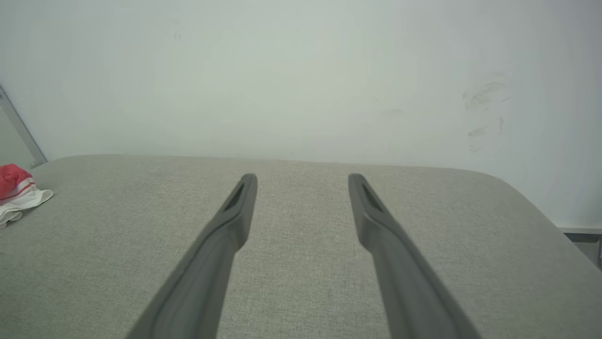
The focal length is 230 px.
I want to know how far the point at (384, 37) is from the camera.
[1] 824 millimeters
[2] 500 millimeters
[2] 500 millimeters
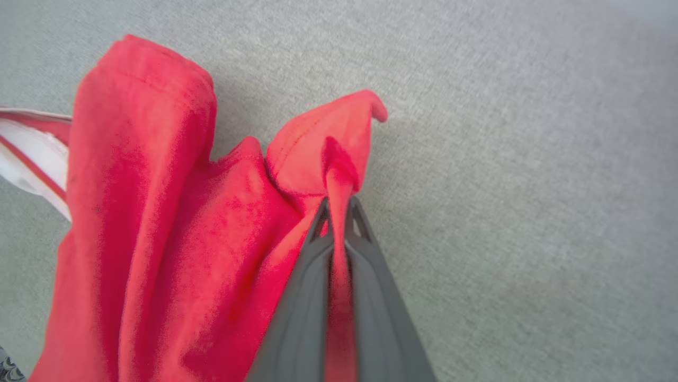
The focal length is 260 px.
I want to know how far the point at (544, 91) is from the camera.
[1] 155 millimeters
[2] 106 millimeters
[1] 155 millimeters
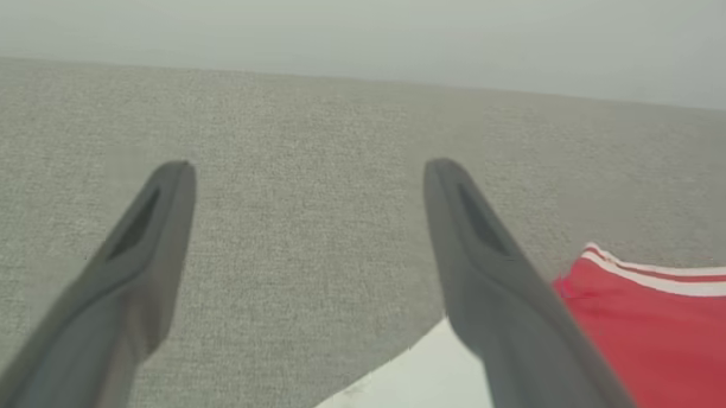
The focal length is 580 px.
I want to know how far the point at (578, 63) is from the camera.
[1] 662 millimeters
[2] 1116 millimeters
[1] 662 millimeters
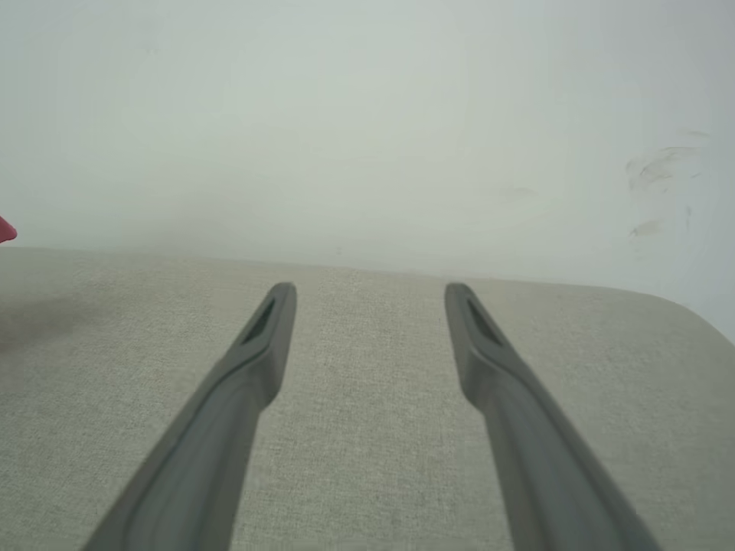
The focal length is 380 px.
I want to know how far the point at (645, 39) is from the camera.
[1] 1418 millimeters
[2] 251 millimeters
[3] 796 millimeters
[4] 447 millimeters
[4] 447 millimeters
